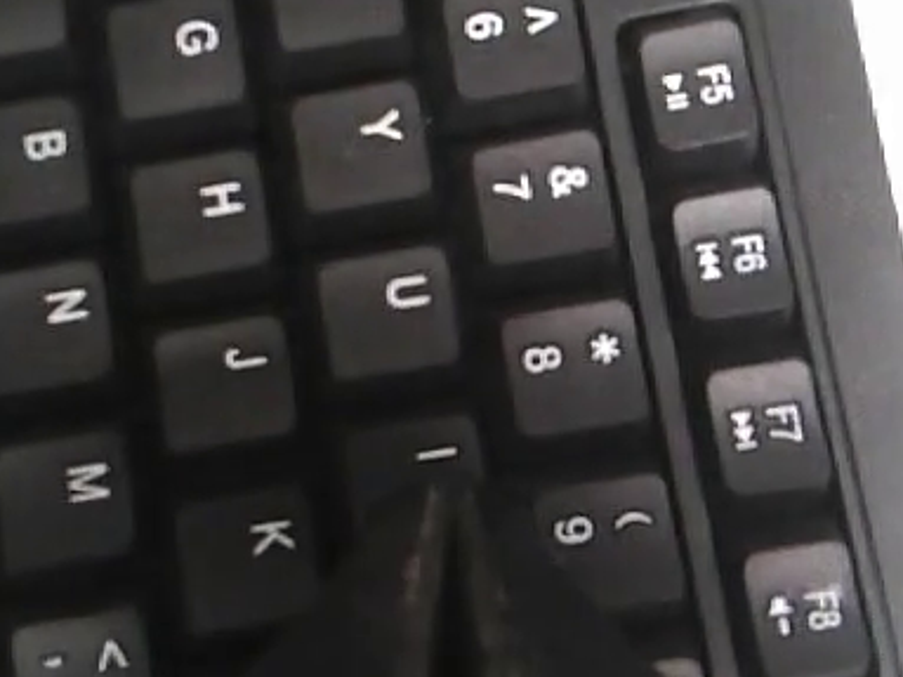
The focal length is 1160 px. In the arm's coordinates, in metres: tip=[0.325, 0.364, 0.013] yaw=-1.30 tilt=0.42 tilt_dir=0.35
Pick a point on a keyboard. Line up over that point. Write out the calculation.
Keyboard: pixel (274, 159)
Going straight down, the gripper lands at: (451, 622)
Gap right in the image ≈ -0.021 m
Gap up in the image ≈ 0.051 m
Image right, in the arm's axes = (cos(yaw), sin(yaw)) = (cos(-1.30), sin(-1.30)) = (0.267, -0.964)
Image up, in the arm's axes = (-sin(yaw), cos(yaw)) = (0.964, 0.267)
Move = gap right · image right + gap up · image up = -0.021 · (0.267, -0.964) + 0.051 · (0.964, 0.267) = (0.044, 0.034) m
New position = tip + move = (0.325, 0.364) + (0.044, 0.034) = (0.369, 0.398) m
Distance to move = √(0.044² + 0.034²) = 0.056 m
Lined up before the move (within 0.02 m)? 0.056 ≥ 0.02, so no
